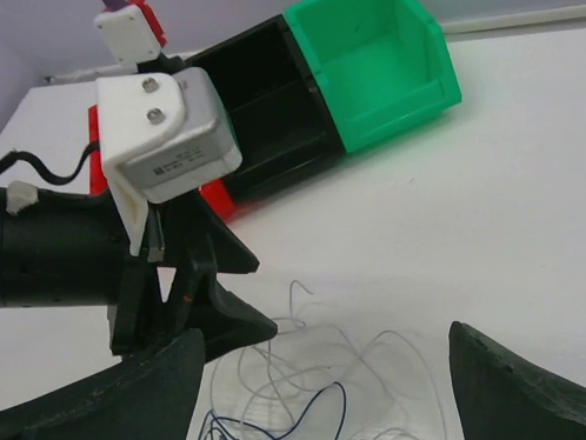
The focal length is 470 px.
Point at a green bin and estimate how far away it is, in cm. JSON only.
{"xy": [374, 47], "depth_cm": 54.0}
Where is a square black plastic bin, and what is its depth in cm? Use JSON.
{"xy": [280, 115], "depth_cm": 53.4}
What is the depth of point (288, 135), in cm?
51.4
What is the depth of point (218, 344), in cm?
27.8
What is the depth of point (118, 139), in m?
0.17
